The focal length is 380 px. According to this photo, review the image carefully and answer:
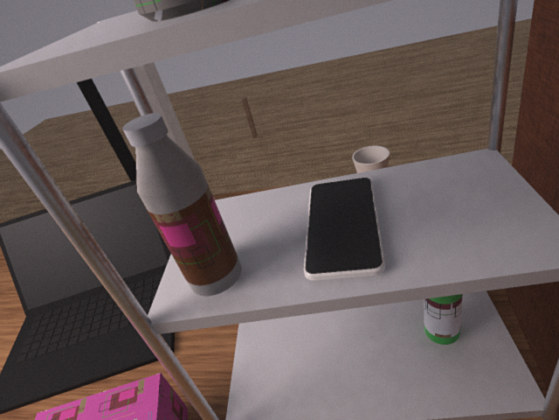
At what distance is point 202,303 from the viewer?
350 mm

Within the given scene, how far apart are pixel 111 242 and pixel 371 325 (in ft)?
1.75

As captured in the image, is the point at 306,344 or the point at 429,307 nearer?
the point at 429,307

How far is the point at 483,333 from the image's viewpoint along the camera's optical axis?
0.50 meters

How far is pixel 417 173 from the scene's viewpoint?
1.420 feet

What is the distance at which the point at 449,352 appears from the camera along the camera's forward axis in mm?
492

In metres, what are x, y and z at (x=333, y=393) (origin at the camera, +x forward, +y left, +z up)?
(0.486, -0.069, -0.236)

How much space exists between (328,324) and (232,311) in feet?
0.91

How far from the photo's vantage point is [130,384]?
476 mm

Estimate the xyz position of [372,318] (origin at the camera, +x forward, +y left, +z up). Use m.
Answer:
(0.561, -0.139, -0.161)

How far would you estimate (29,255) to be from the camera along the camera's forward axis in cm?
75.9

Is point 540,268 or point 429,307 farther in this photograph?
point 429,307

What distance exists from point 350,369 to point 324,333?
68 mm

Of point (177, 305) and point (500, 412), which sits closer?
point (177, 305)

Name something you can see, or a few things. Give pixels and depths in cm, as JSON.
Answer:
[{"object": "bottle", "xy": [182, 207], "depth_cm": 29.9}, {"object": "phone", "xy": [343, 231], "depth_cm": 37.1}, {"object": "laptop", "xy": [73, 301], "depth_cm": 76.3}]

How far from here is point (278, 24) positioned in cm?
19.4

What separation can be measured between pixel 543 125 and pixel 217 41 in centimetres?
68.9

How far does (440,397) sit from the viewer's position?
0.45 meters
